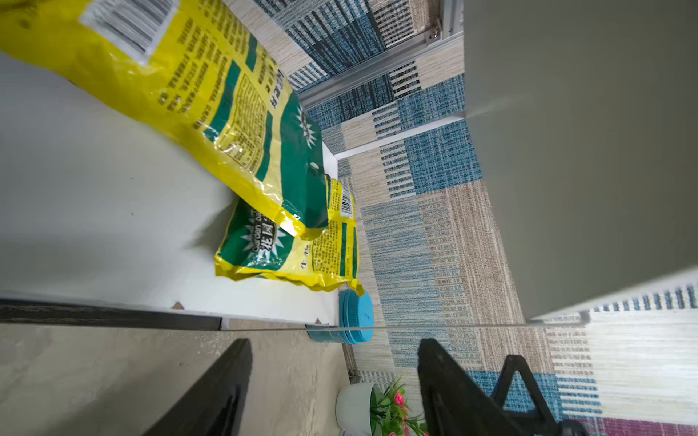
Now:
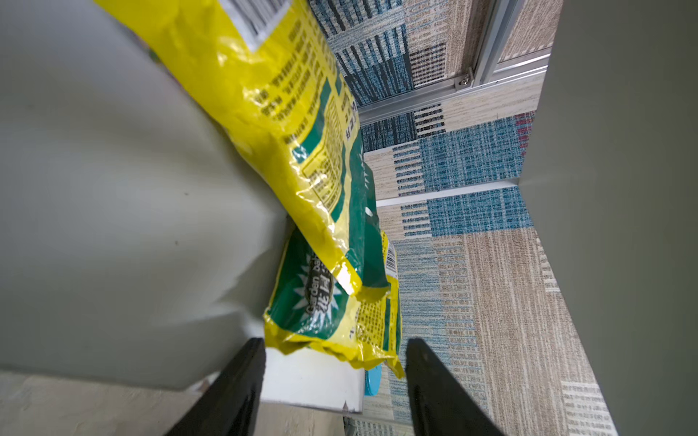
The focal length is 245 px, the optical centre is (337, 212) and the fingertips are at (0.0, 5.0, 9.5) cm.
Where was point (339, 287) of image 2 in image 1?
[282, 231]
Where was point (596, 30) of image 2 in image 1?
out of view
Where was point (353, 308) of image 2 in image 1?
[301, 245]
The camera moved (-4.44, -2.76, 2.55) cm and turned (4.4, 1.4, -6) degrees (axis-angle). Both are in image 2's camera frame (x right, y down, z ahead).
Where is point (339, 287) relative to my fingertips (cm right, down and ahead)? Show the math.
In image 1: (282, 231)
Lens distortion: small
Corrected for the turn = (282, 231) rotated by (-4.4, -1.4, 6) degrees = (273, 244)
Shift in x = 273 - 339 = -66 px
Pixels from centre = 273 - 337 = -64 px
Depth = (focal length · move right - pixels from centre · move ahead) / shift = (245 · (-4.44) - (-64) · 2.55) / (-66) = (-1087.8 - (-163.2)) / (-66) = -924.6 / (-66) = 14.0 cm
Right of the camera ≈ 0.1 cm
Down from the camera ≈ 4.1 cm
From the fingertips = (right, down, depth) - fingertips = (0.1, 4.1, 14.0) - (0.0, 5.0, 9.5) = (0.1, -0.9, 4.5) cm
Between the fingers? no
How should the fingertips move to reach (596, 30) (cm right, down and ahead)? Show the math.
In image 1: out of view, so can't triangulate
Estimated depth ≈ 12.7 cm
Right of the camera ≈ 13.6 cm
Down from the camera ≈ -8.9 cm
From the fingertips = (right, down, depth) - fingertips = (13.6, -8.9, 12.7) - (0.0, 5.0, 9.5) = (13.6, -13.9, 3.2) cm
Between the fingers? no
